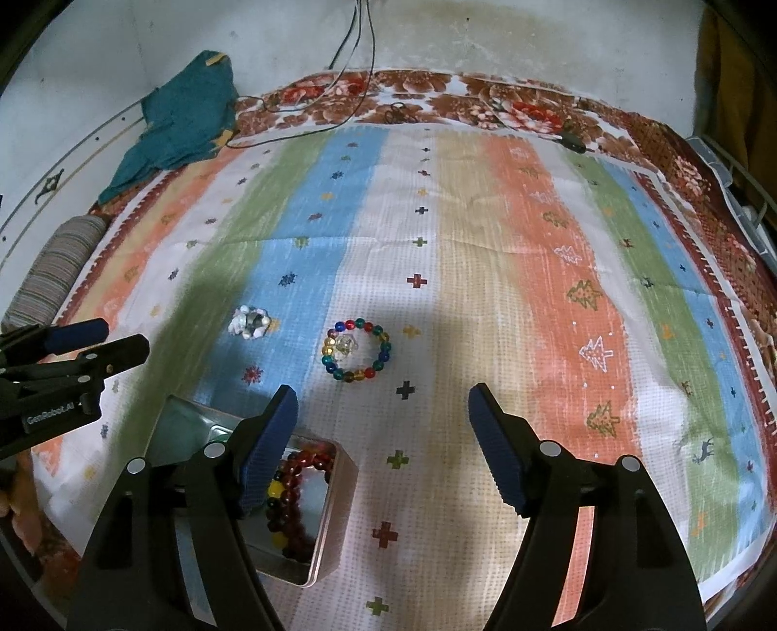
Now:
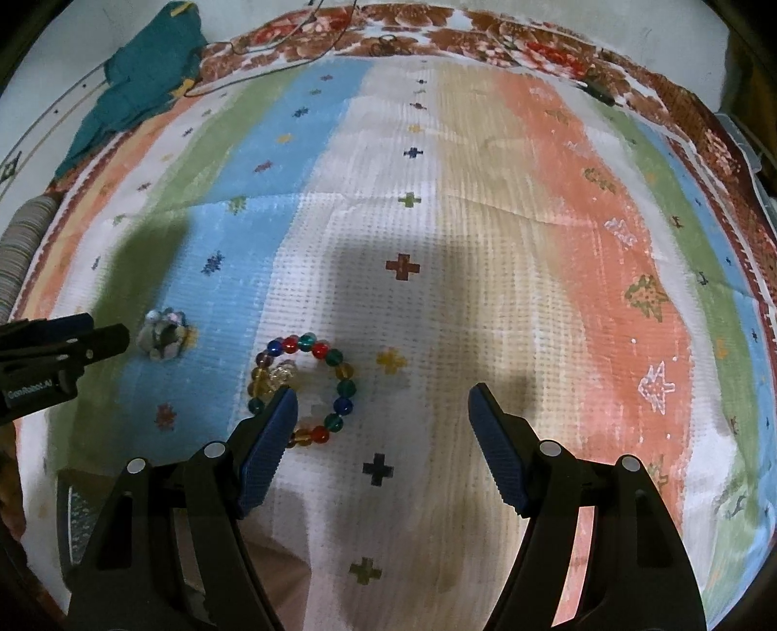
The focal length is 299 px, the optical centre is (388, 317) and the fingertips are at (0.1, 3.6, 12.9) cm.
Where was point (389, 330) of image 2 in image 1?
[409, 316]
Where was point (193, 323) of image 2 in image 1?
[275, 316]
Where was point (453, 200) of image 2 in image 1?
[447, 241]
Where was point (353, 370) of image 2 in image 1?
[389, 337]
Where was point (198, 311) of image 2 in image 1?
[279, 309]
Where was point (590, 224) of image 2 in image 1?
[541, 251]
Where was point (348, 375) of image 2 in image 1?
[386, 338]
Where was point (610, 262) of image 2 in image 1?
[555, 274]
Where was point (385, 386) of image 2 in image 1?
[408, 345]
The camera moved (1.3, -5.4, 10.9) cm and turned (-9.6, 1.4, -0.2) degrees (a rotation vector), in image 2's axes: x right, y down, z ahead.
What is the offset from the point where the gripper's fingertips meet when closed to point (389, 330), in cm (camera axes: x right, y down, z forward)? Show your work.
In image 1: (409, 316)
Lens distortion: small
With the camera's turn undone = (409, 316) rotated by (9.6, -1.4, 0.2) degrees = (402, 265)
Parallax in y = 265 − 330 = -65 px
Pixels from centre = 265 − 317 = -52 px
Depth = (focal length × move down − pixels from centre × move ahead) / parallax = (299 × (-5.4) − (-52) × 10.9) / (-65) = (-1614.6 − (-566.8)) / (-65) = -1047.8 / (-65) = 16.1 cm
Right of the camera = (x − centre x) × depth / focal length = (389 − 388) × 16.1 / 299 = 0.1 cm
Down from the camera = (y − centre y) × depth / focal length = (330 − 317) × 16.1 / 299 = 0.7 cm
Offset = (right, down, depth) − fingertips = (0.1, 0.7, 16.1) − (0.1, 3.6, 12.9) = (0.0, -2.9, 3.2) cm
Would the fingertips close on that exact spot? no
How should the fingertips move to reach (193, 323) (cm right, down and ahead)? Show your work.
In image 1: (275, 316)
Lens distortion: too large to triangulate
Depth ≈ 17.3 cm
Right of the camera ≈ -13.3 cm
Down from the camera ≈ 0.5 cm
Offset = (right, down, depth) − fingertips = (-13.3, 0.5, 17.3) − (0.1, 3.6, 12.9) = (-13.4, -3.1, 4.4) cm
Would the fingertips close on that exact spot? no
